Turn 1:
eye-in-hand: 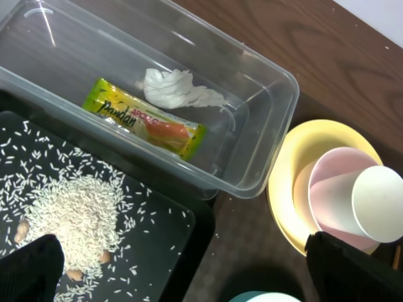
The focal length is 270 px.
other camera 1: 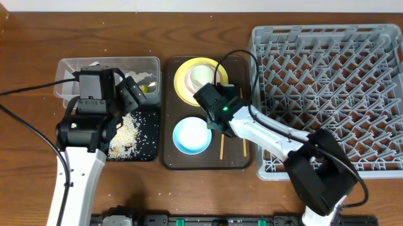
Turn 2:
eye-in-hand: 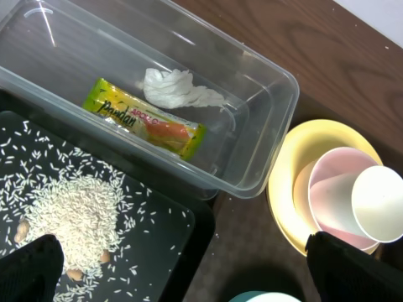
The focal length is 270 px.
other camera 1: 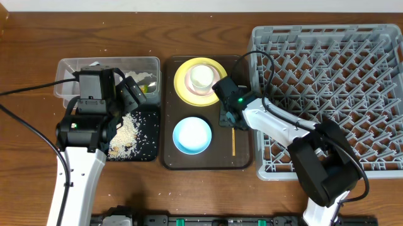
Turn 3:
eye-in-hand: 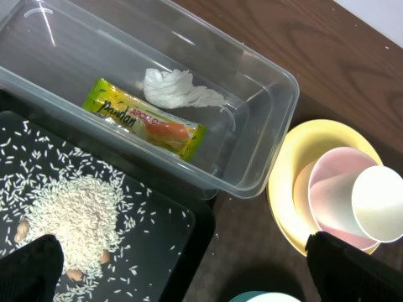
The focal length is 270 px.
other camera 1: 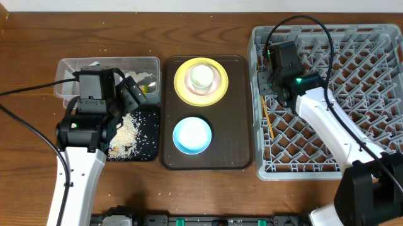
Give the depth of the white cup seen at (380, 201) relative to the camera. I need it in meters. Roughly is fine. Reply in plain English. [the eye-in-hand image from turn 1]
Roughly 0.30 metres from the viewpoint.

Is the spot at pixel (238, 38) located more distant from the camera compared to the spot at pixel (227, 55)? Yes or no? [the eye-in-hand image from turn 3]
yes

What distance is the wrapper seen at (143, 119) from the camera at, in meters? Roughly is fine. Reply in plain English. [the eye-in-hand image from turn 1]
Somewhere near 0.30 metres.

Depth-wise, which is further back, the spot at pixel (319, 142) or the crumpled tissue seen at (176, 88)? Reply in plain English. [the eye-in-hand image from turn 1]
The spot at pixel (319, 142) is farther.

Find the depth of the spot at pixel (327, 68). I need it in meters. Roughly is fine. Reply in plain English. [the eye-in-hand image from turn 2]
I'd estimate 0.42 metres.

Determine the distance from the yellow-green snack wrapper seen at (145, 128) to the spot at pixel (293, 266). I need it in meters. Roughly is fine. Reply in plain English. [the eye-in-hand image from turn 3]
About 0.25 metres, straight-line.

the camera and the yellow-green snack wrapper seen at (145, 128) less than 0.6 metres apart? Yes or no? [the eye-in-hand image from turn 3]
yes

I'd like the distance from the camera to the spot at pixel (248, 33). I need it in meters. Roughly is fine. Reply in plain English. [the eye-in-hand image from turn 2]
About 0.39 metres from the camera.

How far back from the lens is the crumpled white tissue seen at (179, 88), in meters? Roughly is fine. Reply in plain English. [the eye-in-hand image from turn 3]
I'd estimate 0.30 metres.

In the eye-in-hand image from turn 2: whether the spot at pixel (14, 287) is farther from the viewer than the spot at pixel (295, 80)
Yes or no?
no

